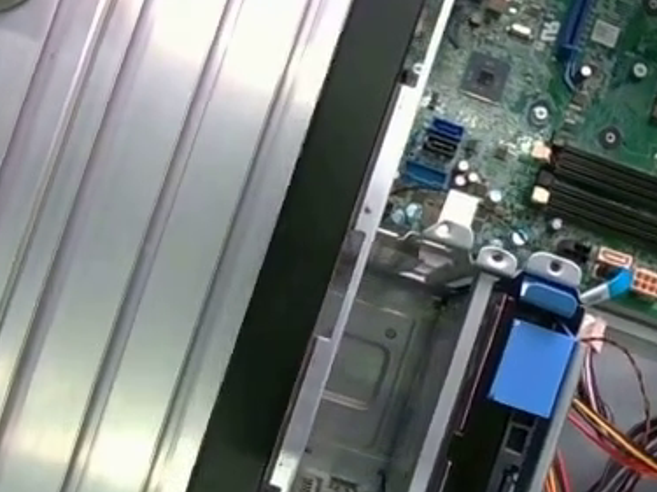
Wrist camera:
[request] what is distance between the surface at 141,165 and the surface at 629,400
[A] 28.6 centimetres [B] 62.0 centimetres [C] 134.4 centimetres
[reply] [A]
[request] How far from the camera would you say the surface at 400,142 is?
[A] 20.2 centimetres [B] 31.6 centimetres
[reply] [A]
[request] Does the surface at 48,56 fall at a range of less than 91 centimetres from the camera?
[A] No [B] Yes
[reply] [B]
[request] The surface at 41,368 is less than 19 centimetres from camera, true?
[A] Yes [B] No
[reply] [B]
[request] How far from the camera would you say the surface at 629,400 is?
[A] 19.6 centimetres [B] 11.0 centimetres [C] 34.8 centimetres
[reply] [C]
